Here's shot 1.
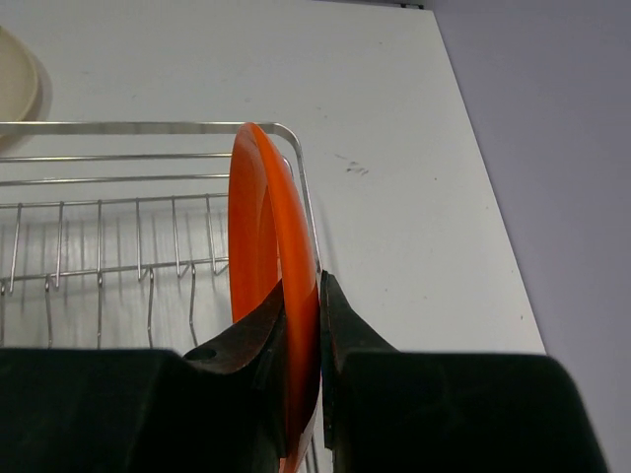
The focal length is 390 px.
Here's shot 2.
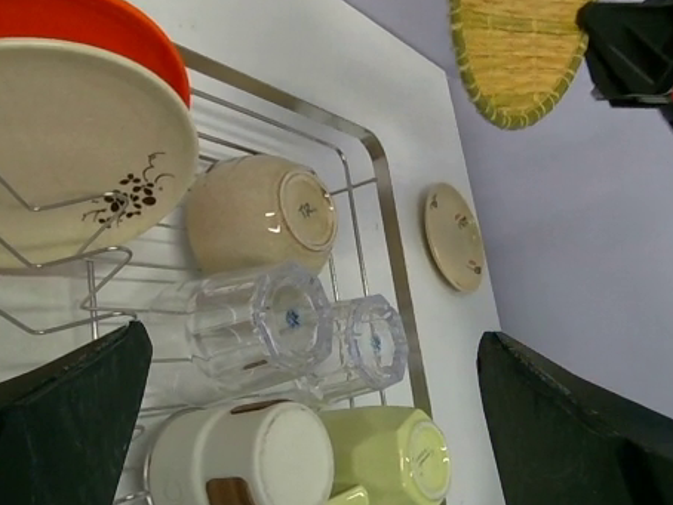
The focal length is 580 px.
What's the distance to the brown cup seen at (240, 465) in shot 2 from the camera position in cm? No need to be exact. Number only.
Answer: 29
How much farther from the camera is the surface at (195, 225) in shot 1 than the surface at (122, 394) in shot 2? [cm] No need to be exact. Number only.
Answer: 24
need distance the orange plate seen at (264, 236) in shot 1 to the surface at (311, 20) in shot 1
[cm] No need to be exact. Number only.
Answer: 40
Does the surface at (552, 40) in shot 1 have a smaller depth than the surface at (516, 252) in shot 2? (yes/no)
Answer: yes
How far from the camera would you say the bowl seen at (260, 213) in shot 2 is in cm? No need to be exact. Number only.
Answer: 38
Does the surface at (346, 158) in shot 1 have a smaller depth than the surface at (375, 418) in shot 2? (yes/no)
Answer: no
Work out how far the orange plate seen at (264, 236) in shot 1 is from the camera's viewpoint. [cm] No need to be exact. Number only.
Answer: 20
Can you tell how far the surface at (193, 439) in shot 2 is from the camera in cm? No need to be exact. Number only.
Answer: 32
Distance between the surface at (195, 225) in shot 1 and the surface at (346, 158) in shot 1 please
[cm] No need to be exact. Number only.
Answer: 18
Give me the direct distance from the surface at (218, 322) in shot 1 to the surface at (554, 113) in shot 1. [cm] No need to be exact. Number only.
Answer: 38
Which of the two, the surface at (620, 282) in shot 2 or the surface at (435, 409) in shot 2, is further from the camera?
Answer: surface at (620, 282) in shot 2
